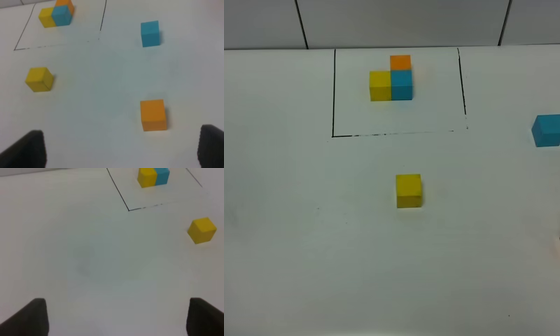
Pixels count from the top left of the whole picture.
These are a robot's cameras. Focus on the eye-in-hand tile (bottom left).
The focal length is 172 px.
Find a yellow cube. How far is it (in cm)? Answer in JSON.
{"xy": [201, 230], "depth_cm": 35.6}
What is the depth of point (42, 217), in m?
0.420
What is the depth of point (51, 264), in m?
0.347
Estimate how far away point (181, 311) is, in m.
0.298
